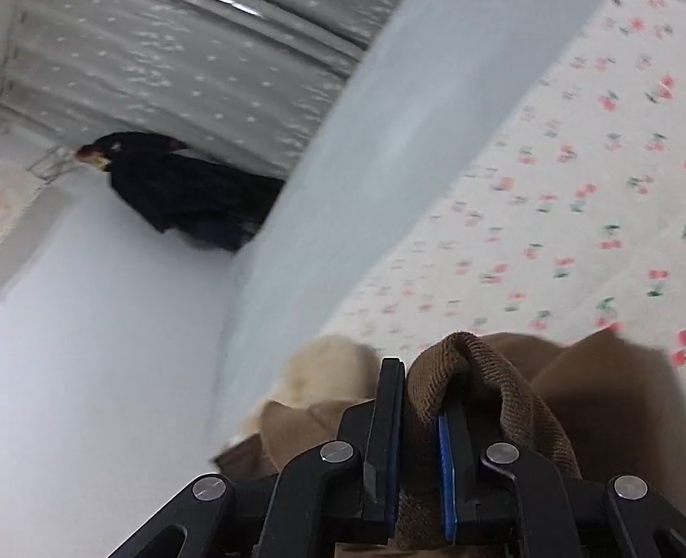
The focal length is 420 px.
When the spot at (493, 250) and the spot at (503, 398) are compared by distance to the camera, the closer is the spot at (503, 398).
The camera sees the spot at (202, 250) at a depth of 86 inches.
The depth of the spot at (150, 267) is 76 inches.
